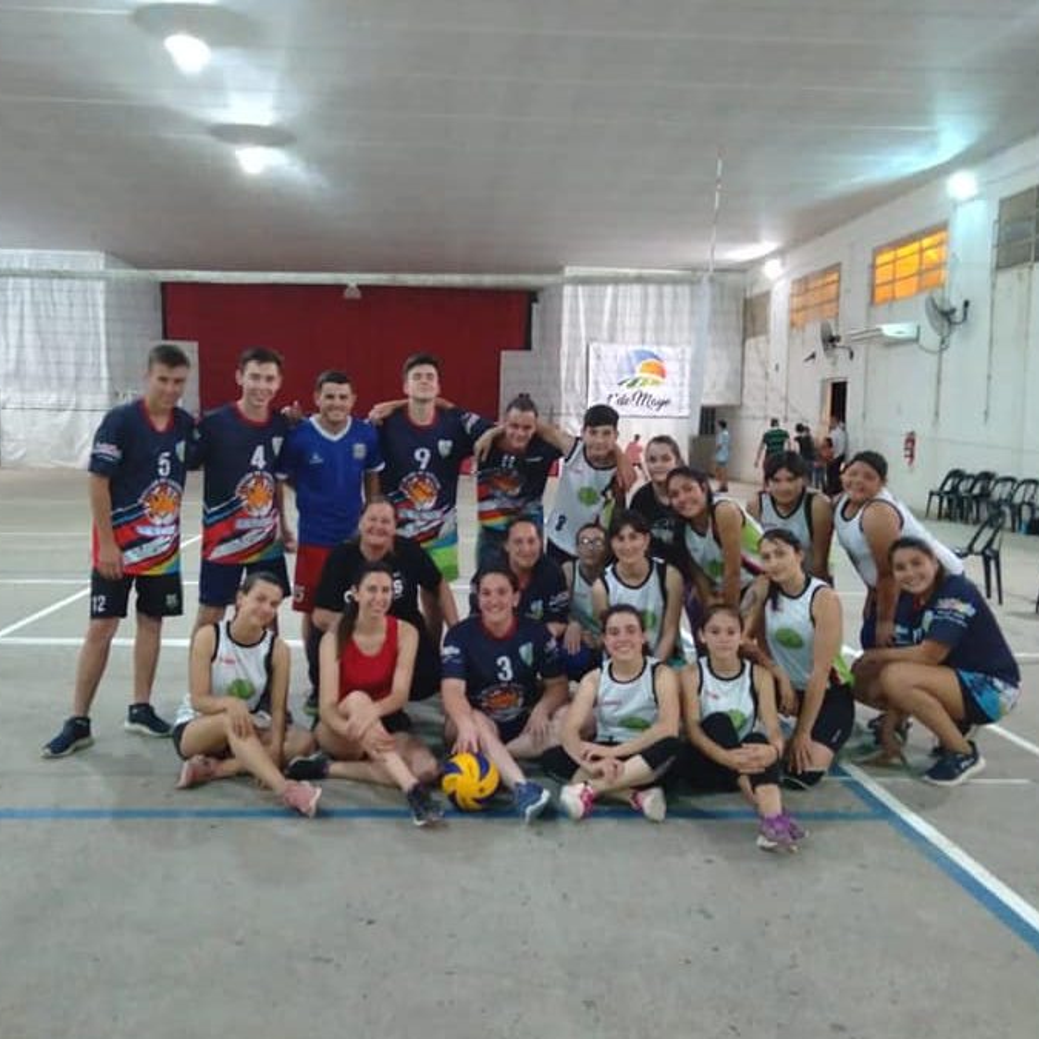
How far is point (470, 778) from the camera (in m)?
3.316
